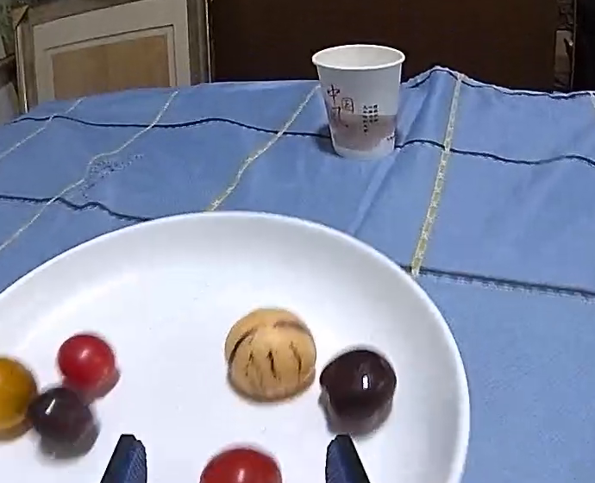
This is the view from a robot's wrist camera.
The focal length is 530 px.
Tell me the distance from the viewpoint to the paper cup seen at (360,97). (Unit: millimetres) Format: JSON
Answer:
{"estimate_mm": 402}
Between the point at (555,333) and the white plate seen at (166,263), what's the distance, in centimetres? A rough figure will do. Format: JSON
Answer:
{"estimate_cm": 22}
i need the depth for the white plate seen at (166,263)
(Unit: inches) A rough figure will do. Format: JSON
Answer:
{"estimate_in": 12}
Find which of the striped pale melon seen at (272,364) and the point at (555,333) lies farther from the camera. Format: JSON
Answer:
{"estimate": "point at (555,333)"}
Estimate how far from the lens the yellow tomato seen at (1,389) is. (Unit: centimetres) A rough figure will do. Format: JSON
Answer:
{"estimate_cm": 21}
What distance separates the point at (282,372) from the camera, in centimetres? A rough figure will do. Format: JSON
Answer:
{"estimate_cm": 22}
